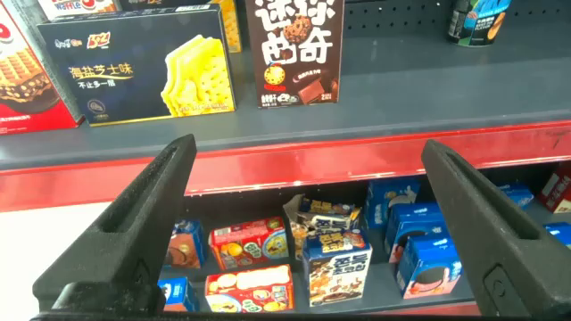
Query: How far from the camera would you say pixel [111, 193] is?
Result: It's roughly 27.4 cm from the lens.
